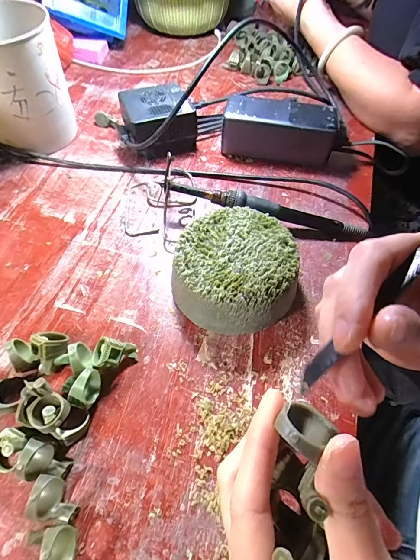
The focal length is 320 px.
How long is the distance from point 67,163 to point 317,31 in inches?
14.80

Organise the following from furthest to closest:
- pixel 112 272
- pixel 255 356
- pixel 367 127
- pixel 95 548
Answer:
1. pixel 367 127
2. pixel 112 272
3. pixel 255 356
4. pixel 95 548

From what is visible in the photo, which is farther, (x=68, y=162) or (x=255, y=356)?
(x=68, y=162)

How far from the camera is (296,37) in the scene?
47.4cm

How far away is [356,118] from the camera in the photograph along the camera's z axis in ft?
1.442

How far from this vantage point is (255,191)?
36.4 cm

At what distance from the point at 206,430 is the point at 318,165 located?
0.337 meters

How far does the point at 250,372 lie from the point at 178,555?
4.69 inches

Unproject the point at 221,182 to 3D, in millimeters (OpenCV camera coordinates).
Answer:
(13, -113, 369)

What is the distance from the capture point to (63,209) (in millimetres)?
341

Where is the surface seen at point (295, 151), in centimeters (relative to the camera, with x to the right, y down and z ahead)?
(10.4, -15.6, 38.7)

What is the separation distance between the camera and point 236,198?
12.29 inches

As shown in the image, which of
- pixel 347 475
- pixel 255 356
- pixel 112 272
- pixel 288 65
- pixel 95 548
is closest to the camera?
pixel 347 475

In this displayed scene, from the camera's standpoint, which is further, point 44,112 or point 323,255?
point 44,112

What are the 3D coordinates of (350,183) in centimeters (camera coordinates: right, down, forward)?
(17.1, -11.8, 38.8)

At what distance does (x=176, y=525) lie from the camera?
19.5 cm

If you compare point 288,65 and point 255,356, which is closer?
point 255,356

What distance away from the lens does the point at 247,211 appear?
28.4 centimetres

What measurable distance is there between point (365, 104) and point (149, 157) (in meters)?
0.290

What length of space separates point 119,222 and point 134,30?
49.5 cm

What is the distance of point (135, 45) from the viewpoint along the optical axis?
0.559 meters

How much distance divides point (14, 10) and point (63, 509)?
475mm

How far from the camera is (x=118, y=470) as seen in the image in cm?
20.9
